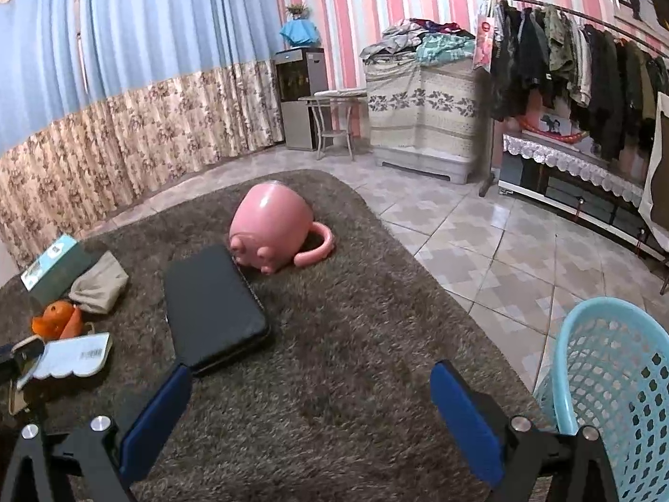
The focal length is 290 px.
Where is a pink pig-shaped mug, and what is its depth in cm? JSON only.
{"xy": [273, 221], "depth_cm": 26.7}
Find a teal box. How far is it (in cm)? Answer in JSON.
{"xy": [67, 264], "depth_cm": 31.1}
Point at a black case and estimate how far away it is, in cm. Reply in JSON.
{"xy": [214, 313], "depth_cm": 23.5}
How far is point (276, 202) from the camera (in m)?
0.271
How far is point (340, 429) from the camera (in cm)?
16.2
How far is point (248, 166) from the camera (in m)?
2.403
